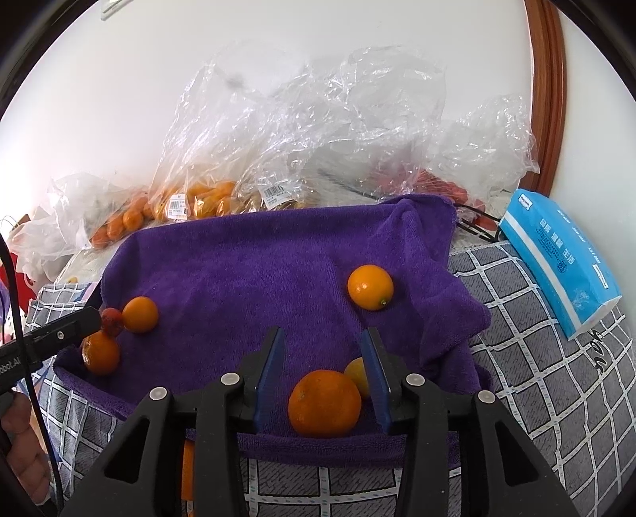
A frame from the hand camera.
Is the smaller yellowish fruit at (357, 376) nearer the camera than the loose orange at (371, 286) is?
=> Yes.
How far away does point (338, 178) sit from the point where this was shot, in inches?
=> 10
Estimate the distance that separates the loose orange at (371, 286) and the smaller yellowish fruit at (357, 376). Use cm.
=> 6
